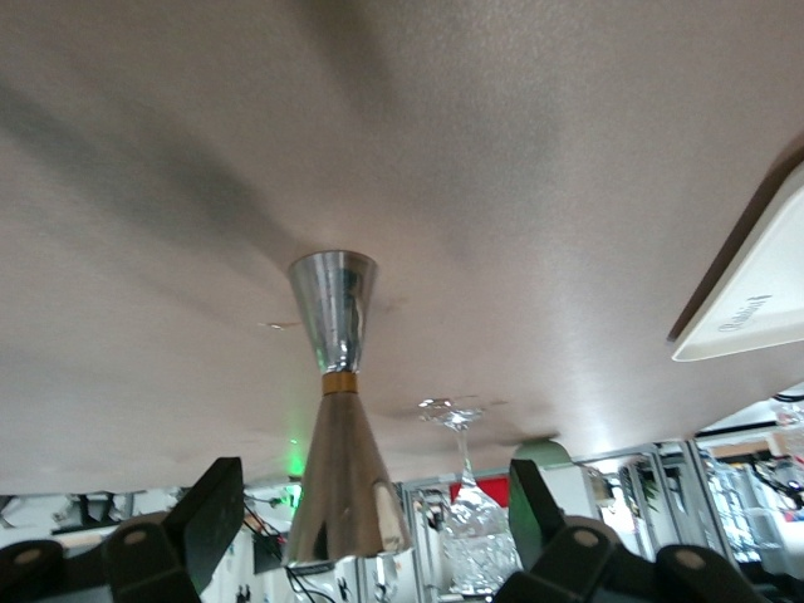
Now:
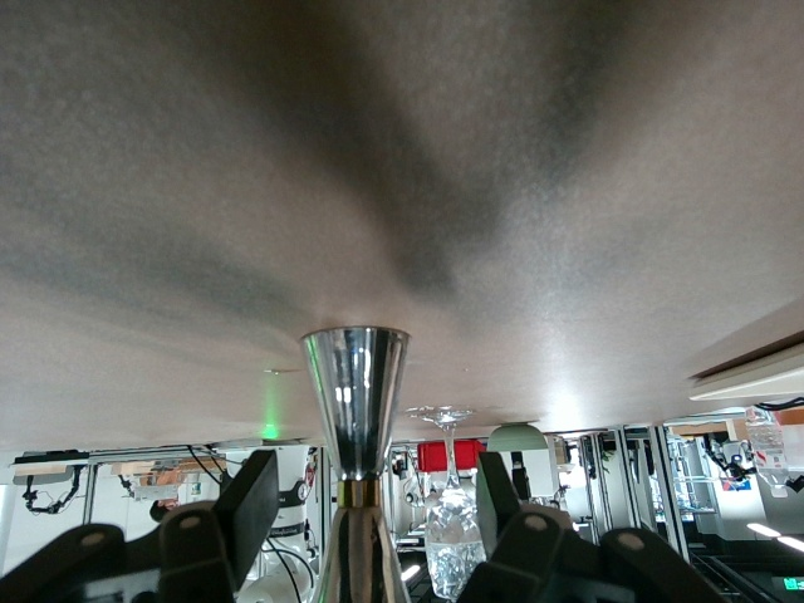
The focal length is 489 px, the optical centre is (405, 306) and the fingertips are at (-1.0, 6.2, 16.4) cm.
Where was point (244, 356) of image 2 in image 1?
[241, 299]
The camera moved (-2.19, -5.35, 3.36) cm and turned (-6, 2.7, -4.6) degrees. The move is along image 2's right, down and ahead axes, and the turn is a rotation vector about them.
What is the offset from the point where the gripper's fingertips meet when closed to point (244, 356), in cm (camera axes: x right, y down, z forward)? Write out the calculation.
Same point in image 1: (241, 299)
Lens distortion: small
With the camera's turn undone = (241, 299) rotated by (6, -2.7, 4.6) degrees = (217, 233)
Shift in y = 233 - 356 = -123 px
Pixels from centre = 233 - 306 = -73 px
Depth = (focal length · move down - pixels from centre · move ahead) / shift = (489 · (-5.35) - (-73) · 3.36) / (-123) = (-2616.15 - (-245.28)) / (-123) = -2370.87 / (-123) = 19.3 cm
Right of the camera = (x - centre x) · depth / focal length = (244 - 405) · 19.3 / 489 = -6.4 cm
Down from the camera = (y - centre y) · depth / focal length = (356 - 306) · 19.3 / 489 = 2.0 cm
Offset = (right, down, depth) - fingertips = (-6.4, 2.0, 19.3) - (-1.0, 6.2, 16.4) = (-5.4, -4.2, 2.9) cm
Would the fingertips close on that exact spot? no
